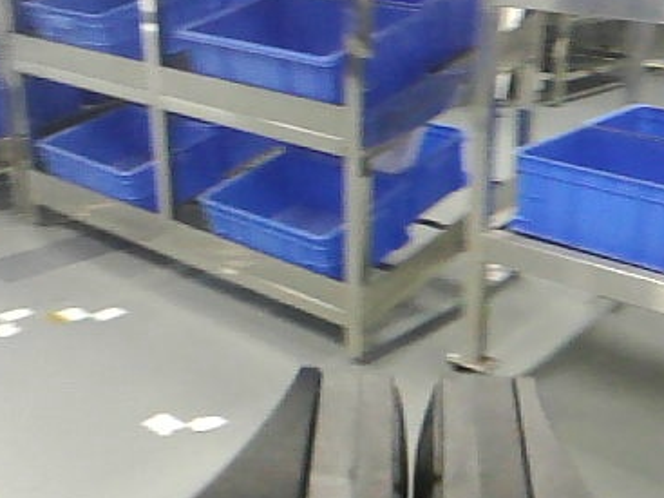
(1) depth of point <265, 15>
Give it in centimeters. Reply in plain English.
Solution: The range from the camera to point <265, 15> is 221.9 cm.
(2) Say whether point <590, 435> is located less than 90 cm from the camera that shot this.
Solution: Nope.
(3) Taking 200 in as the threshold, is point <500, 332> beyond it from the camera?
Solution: Nope.
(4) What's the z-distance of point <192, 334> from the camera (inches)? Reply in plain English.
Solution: The distance from the camera to point <192, 334> is 82.5 in.
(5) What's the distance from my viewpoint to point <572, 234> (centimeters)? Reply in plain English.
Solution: Point <572, 234> lies at roughly 165.7 cm from the camera.
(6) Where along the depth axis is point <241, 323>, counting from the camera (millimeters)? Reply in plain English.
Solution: The distance from the camera to point <241, 323> is 2145 mm.
